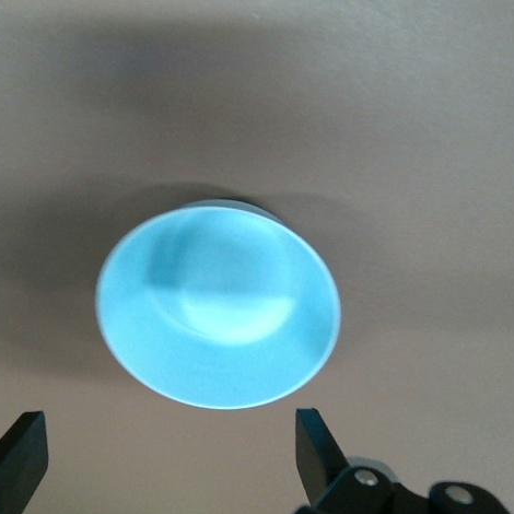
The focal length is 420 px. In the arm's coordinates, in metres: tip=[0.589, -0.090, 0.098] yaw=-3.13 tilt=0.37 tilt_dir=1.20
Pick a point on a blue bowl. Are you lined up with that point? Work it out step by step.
Blue bowl: pixel (220, 303)
Spot straight below the gripper: (203, 290)
Offset right in the picture ≈ 0.010 m
Offset up in the picture ≈ -0.007 m
Picture right, in the arm's axes = (cos(yaw), sin(yaw)) = (cos(-3.13), sin(-3.13)) = (-1.000, -0.012)
Picture up, in the arm's axes = (-sin(yaw), cos(yaw)) = (0.012, -1.000)
Move = offset right × picture right + offset up × picture up = 0.010 × (-1.000, -0.012) + (-0.007) × (0.012, -1.000) = (-0.010, 0.007) m
New position = tip + move = (0.589, -0.090) + (-0.010, 0.007) = (0.579, -0.083) m
Distance to move = √((-0.010)² + 0.007²) = 0.012 m
Lined up (within 0.02 m)? 0.012 < 0.02, so yes
